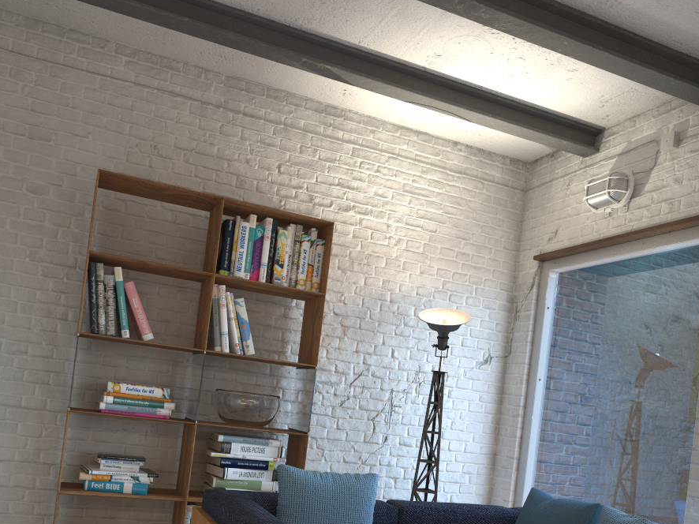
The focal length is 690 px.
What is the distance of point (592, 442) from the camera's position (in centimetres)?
412

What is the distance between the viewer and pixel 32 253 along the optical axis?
387 centimetres

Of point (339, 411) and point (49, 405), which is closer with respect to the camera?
point (49, 405)

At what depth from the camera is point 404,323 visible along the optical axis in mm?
4697

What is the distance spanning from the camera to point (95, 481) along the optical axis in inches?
138

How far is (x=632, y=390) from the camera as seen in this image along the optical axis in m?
3.94

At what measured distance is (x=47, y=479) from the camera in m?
3.69

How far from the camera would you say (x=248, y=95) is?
4505 mm

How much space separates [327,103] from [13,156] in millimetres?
1919

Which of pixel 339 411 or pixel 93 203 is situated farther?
pixel 339 411

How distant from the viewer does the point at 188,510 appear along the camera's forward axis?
3.63 m

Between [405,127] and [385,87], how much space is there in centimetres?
85

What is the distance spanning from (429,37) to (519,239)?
1.85 meters

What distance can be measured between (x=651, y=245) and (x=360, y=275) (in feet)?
5.75

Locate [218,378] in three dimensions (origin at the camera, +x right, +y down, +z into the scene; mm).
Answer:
(-806, 704, 4153)

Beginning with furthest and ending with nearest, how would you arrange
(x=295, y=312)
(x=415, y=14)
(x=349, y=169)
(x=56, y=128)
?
(x=349, y=169)
(x=295, y=312)
(x=56, y=128)
(x=415, y=14)

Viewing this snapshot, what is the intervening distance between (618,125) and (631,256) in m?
0.83

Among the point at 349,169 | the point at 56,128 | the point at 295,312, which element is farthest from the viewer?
the point at 349,169

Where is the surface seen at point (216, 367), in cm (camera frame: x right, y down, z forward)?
(-81, 64, 416)

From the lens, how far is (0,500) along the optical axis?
358cm

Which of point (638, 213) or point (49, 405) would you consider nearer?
point (49, 405)

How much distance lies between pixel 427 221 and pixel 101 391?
2422mm

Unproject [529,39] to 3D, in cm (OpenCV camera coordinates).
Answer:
(83, -100, 344)
